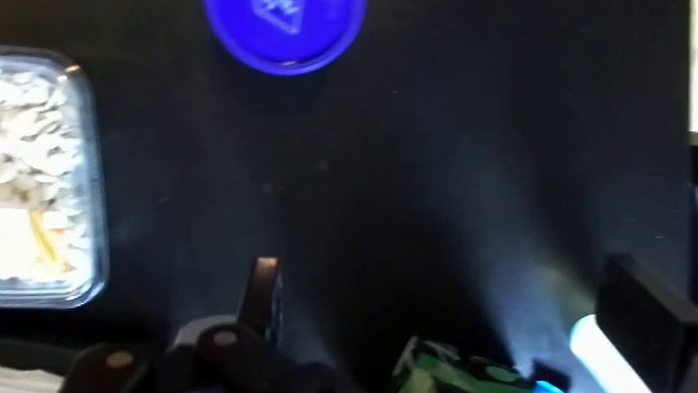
Say whether the spot at pixel (485, 316) sits closer to the lens than the black holder at (4, 350) does.
No.
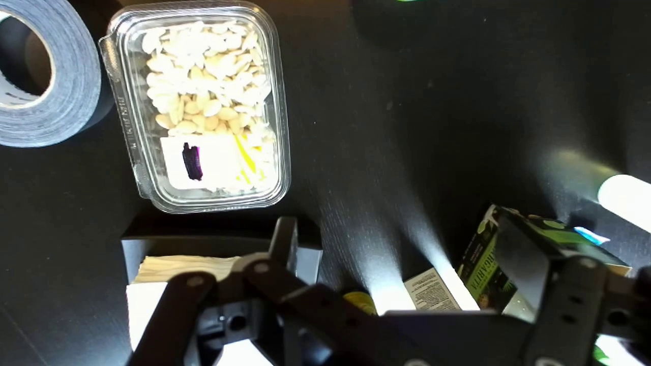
Say whether the tape roll at (76, 76) sits closer to the lens than the spot at pixel (393, 321) does.
No.
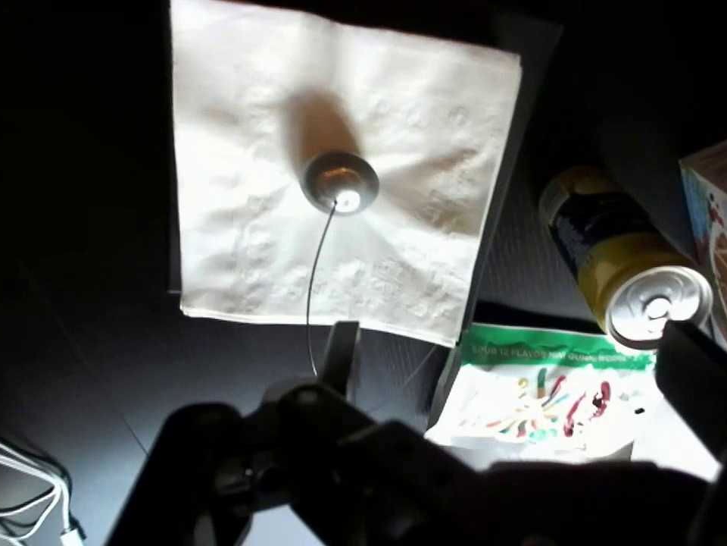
Say whether the napkins at (244, 160) sits closer to the lens than the spot at pixel (370, 346) does.
Yes.
